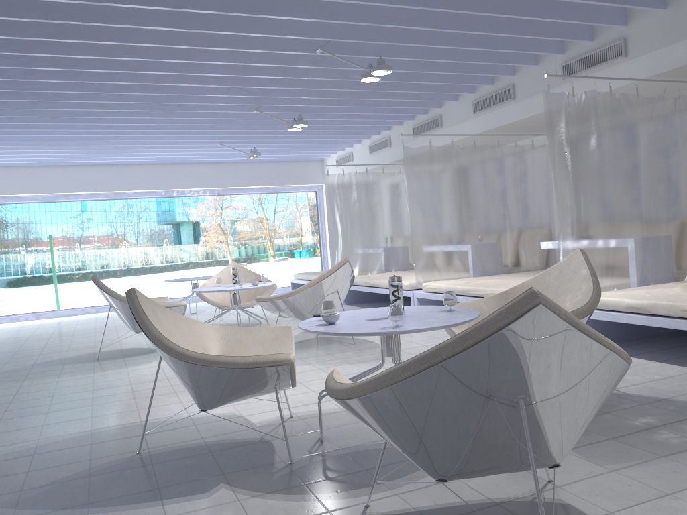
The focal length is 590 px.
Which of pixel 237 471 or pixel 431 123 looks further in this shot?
pixel 431 123

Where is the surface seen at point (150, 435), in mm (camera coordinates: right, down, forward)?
(-965, 891, 2975)

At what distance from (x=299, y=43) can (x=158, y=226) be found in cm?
785

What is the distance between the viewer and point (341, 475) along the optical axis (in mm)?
2285

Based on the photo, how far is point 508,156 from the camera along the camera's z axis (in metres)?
6.83

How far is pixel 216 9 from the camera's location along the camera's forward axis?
3891mm

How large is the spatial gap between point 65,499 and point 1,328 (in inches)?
297

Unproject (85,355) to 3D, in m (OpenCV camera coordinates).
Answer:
(-2.43, 0.93, 5.61)

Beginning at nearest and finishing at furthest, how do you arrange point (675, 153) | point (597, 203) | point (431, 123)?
point (597, 203) < point (675, 153) < point (431, 123)

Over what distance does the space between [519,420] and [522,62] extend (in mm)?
4924

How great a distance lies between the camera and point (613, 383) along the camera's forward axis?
163cm

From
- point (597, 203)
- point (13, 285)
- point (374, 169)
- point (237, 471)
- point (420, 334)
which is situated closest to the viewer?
point (237, 471)

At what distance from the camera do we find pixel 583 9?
4.62m

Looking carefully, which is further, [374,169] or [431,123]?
[374,169]

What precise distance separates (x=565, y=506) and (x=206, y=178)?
937cm

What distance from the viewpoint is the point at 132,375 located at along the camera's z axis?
450 centimetres

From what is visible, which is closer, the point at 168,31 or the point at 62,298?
the point at 168,31

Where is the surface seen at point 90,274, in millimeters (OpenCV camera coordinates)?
(-4831, 327, 11380)

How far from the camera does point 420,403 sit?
1.51 m

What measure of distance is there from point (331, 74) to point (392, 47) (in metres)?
0.76

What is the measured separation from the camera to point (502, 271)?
267 inches

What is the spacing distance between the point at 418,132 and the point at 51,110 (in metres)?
4.40

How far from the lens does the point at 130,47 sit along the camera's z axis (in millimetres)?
4676
